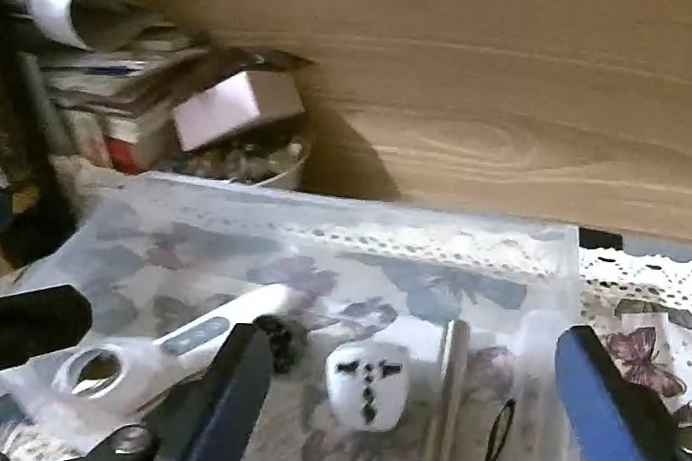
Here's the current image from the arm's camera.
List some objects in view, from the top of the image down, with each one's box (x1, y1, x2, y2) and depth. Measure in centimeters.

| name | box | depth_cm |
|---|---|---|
| small white box | [172, 70, 304, 151] | 33.9 |
| white plastic handheld tool | [51, 284, 304, 414] | 21.3 |

